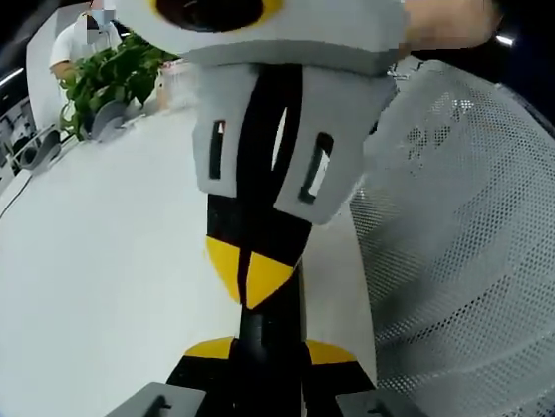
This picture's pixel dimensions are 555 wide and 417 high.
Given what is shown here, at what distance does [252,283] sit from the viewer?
105 mm

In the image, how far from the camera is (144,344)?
100mm

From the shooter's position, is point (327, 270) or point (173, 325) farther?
point (327, 270)

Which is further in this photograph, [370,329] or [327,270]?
[327,270]

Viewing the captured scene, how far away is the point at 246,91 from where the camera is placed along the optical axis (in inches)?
2.83

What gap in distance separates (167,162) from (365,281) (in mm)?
280

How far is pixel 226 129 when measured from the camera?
0.082 metres

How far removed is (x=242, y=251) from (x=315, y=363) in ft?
0.207

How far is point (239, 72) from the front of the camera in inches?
2.68

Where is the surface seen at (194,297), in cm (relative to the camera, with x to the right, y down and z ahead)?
(-5.9, 6.2, 13.2)

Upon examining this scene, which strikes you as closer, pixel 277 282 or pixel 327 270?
pixel 277 282

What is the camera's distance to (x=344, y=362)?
0.224ft

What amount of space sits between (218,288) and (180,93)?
0.465 meters

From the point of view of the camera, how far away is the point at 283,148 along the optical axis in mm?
83

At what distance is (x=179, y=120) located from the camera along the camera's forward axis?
39.3 centimetres

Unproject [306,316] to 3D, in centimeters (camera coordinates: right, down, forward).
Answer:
(2.0, 7.3, 12.9)
